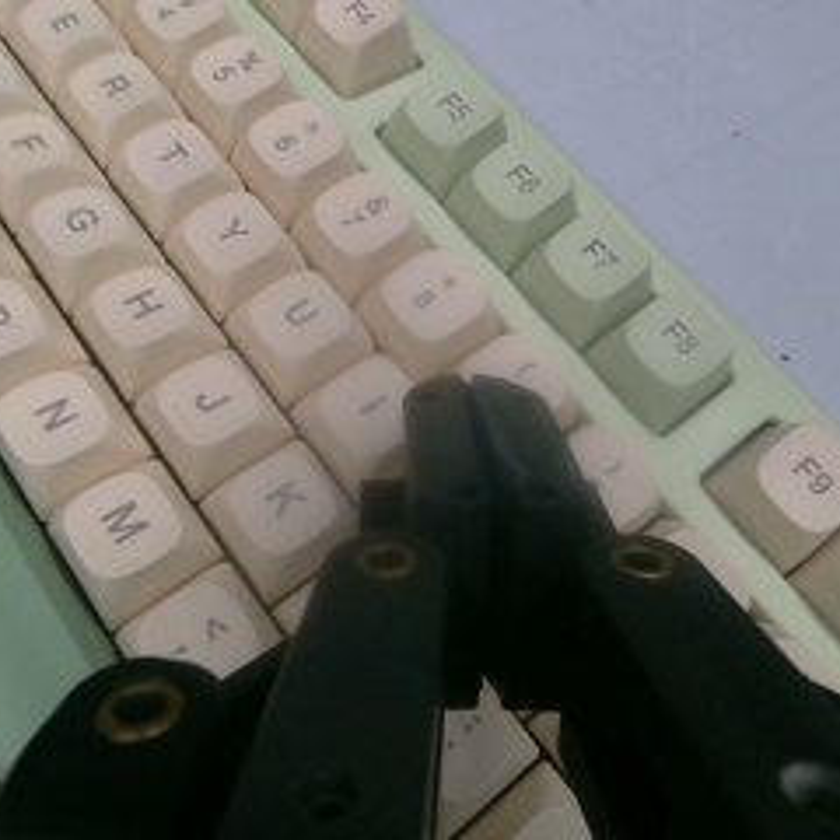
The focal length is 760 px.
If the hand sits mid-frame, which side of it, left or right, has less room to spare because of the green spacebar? left
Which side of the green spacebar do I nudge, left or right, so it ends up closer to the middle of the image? left
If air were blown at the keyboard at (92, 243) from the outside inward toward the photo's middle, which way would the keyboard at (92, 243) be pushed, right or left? right
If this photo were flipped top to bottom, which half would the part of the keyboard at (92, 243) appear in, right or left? left
